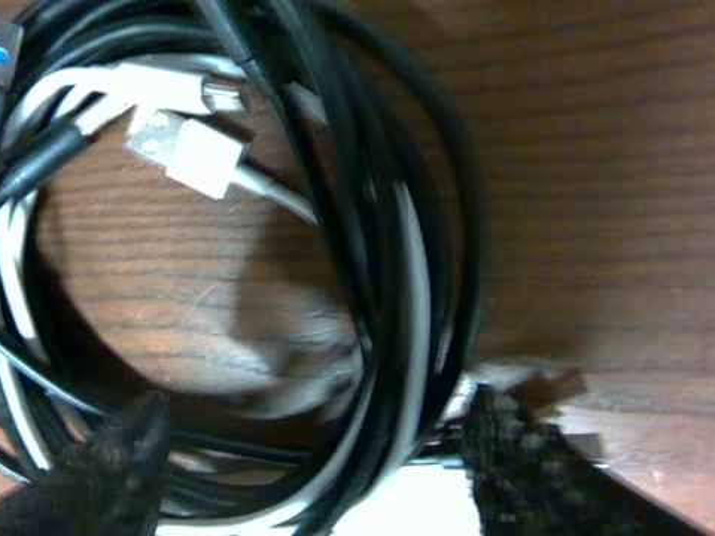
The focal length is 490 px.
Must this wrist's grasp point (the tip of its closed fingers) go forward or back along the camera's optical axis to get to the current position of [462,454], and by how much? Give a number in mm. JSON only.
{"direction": "forward", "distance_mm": 20}

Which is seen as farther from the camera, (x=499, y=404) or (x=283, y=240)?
(x=283, y=240)

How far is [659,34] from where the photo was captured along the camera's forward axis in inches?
3.66

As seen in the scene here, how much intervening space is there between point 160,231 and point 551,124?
0.299ft

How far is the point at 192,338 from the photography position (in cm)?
12.3

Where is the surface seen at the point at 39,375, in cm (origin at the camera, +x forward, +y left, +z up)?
(11.2, 7.9, -2.7)

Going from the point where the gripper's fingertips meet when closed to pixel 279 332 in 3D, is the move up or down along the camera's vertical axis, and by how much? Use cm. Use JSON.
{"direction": "up", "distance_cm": 1.8}

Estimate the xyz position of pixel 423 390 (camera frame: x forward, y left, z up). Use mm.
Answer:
(99, -13, -25)

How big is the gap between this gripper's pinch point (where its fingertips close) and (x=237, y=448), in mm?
38

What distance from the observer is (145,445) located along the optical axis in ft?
0.276

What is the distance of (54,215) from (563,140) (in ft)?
0.403

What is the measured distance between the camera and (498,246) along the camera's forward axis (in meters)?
0.106

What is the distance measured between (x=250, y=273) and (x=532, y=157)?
67 millimetres

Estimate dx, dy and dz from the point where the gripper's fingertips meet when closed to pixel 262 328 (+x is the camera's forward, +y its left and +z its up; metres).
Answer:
(0.025, 0.014, 0.019)

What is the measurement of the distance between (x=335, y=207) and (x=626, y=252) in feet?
0.195

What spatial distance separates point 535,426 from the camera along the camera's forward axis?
8.3cm

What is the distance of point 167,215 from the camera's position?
11.5 cm

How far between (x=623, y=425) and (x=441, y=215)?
6.2 centimetres

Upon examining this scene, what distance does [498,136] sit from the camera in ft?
0.330

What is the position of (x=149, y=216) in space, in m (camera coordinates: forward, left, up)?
(0.116, 0.052, 0.013)

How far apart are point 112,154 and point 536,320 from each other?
0.350 feet

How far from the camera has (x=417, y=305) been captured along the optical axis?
94mm

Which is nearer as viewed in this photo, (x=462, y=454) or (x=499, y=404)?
(x=499, y=404)

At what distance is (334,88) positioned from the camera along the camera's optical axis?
0.289 feet
